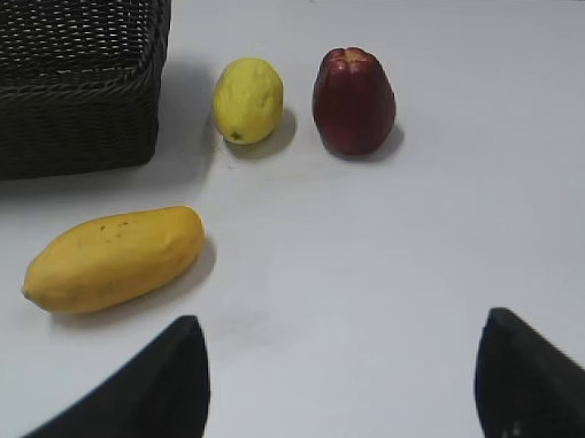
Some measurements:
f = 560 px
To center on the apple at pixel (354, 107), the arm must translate right.
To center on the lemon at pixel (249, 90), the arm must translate left.
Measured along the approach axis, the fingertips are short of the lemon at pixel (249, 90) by 37.8 cm.
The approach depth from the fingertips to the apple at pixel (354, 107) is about 36.0 cm.
